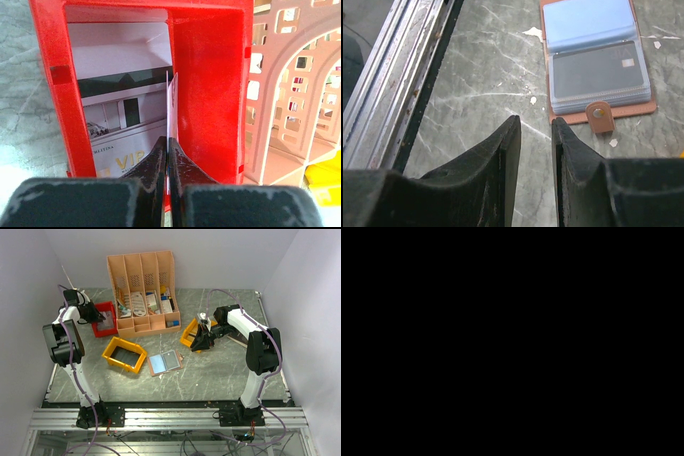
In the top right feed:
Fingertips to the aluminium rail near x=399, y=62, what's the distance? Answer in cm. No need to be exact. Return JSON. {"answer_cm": 30}
